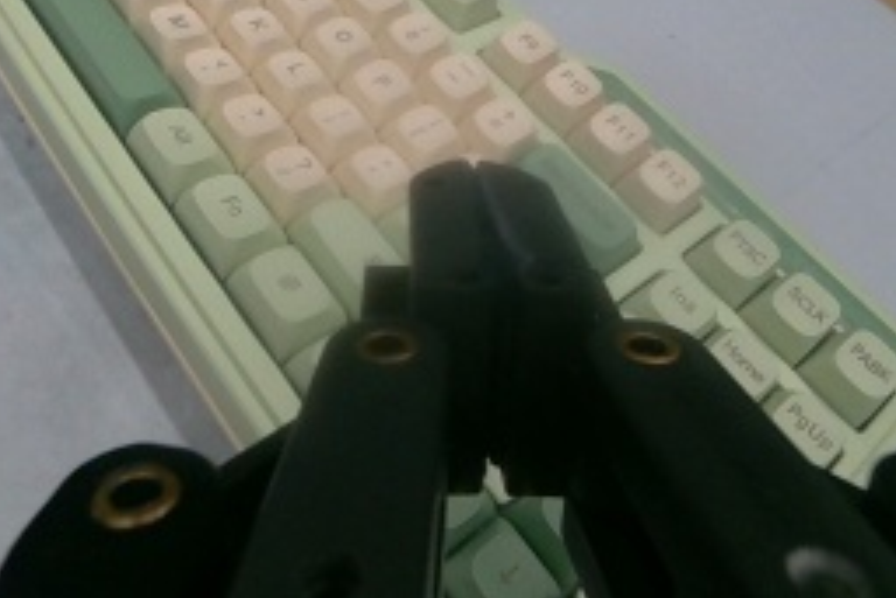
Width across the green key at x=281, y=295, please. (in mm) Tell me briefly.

Best guess: 17 millimeters.

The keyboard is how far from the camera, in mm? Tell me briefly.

About 205 millimeters.

